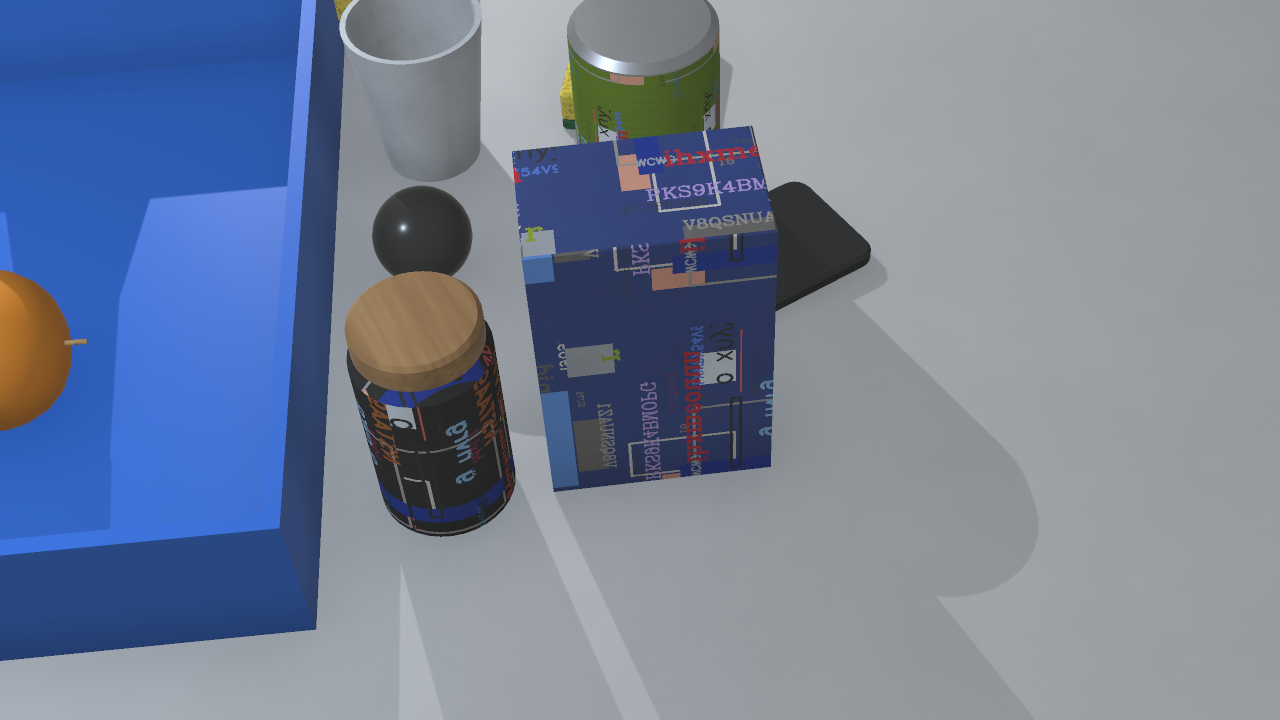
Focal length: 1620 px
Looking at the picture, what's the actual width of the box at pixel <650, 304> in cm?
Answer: 9.9
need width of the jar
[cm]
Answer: 5.8
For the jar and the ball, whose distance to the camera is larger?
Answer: ball
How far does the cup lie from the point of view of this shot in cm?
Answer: 81.7
